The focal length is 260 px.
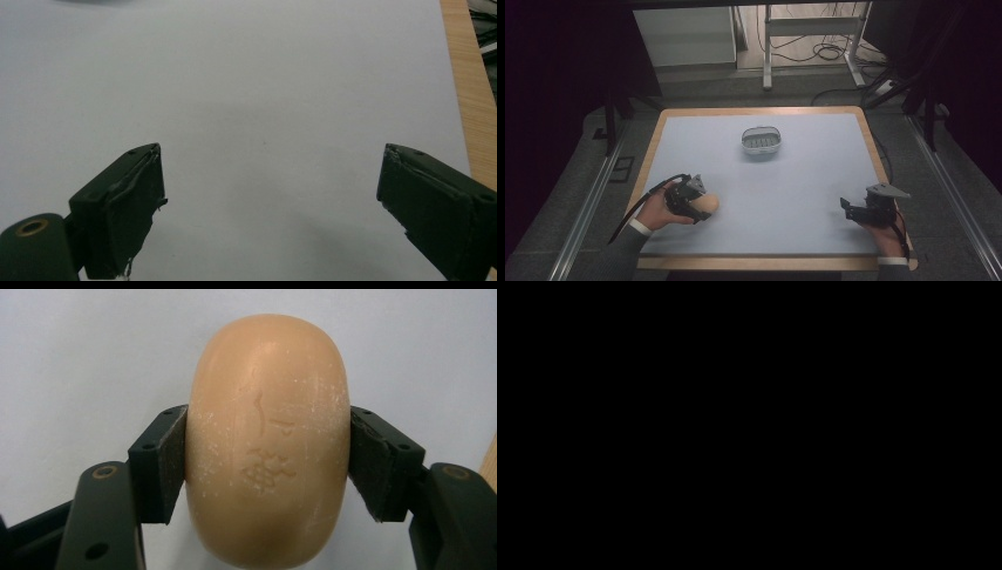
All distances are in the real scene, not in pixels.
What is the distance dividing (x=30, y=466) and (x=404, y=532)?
20.4cm

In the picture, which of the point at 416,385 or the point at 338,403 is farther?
the point at 416,385

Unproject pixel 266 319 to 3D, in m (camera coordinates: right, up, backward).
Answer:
(0.007, 0.040, -0.092)

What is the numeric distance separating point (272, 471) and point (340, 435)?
2.7 cm

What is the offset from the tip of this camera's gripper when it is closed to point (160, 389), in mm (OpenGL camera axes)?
(-54, 18, -33)

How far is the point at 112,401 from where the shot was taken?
0.140m

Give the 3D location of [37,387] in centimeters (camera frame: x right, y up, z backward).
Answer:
(-11.8, 2.4, -14.1)

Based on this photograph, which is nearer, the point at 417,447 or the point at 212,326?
the point at 417,447

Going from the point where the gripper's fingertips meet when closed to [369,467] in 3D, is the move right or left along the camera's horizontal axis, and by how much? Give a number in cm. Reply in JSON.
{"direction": "right", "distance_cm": 3.5}

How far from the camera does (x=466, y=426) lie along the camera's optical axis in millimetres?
138

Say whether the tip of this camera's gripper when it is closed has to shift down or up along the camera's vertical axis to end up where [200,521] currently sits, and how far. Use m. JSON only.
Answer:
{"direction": "down", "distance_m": 0.036}

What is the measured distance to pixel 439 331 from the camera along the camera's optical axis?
0.143 m

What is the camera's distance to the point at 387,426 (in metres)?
0.086

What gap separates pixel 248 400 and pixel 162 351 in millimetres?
87

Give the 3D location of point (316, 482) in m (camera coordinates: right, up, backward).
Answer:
(0.022, -0.017, -0.081)

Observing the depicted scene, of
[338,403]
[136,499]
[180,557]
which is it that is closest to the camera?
[136,499]

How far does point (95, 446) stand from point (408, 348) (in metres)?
0.182

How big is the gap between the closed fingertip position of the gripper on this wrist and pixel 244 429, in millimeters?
30

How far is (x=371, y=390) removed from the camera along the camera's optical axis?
0.140 meters

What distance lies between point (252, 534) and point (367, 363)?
0.113 metres

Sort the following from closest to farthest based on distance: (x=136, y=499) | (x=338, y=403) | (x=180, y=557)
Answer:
1. (x=136, y=499)
2. (x=338, y=403)
3. (x=180, y=557)

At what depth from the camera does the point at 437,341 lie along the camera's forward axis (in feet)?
0.467

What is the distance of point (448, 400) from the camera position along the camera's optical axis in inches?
5.49

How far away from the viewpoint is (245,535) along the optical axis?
0.082m

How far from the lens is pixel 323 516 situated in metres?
0.085

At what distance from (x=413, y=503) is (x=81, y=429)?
0.512ft
